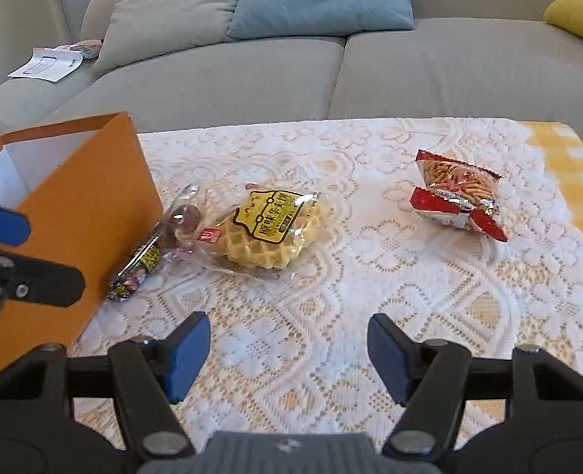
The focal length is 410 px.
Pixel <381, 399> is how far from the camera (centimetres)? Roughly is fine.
23
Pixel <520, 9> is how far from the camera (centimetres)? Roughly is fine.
90
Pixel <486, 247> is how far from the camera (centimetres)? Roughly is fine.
31
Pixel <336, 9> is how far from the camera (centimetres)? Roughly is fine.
84
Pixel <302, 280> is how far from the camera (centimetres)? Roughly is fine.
32
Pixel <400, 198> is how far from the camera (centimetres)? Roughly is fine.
39
